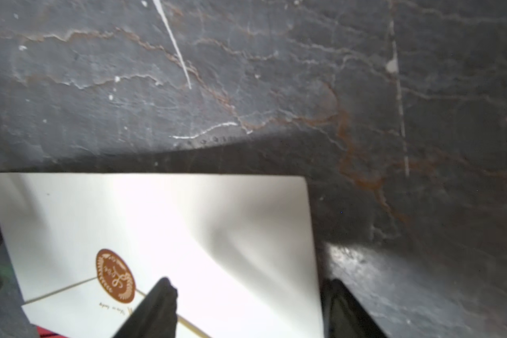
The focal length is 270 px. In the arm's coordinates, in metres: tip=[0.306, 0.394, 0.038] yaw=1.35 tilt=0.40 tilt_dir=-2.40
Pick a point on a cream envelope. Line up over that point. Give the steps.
Cream envelope: at (217, 232)
Spot straight below the gripper: (271, 251)
Gap right in the image ≈ -0.025 m
Gap up in the image ≈ 0.004 m
Image right, in the arm's axes = (cos(yaw), sin(yaw)) = (cos(1.35), sin(1.35)) = (0.219, 0.976)
Image up, in the arm's axes = (-sin(yaw), cos(yaw)) = (-0.976, 0.219)
Move = gap right × image right + gap up × image up = -0.025 × (0.219, 0.976) + 0.004 × (-0.976, 0.219) = (-0.009, -0.024) m
New position = tip + move = (0.306, 0.394) + (-0.009, -0.024) = (0.297, 0.370) m
Length of the move = √((-0.009)² + (-0.024)²) = 0.026 m
Lined up before the move (within 0.02 m)? 0.026 ≥ 0.02, so no
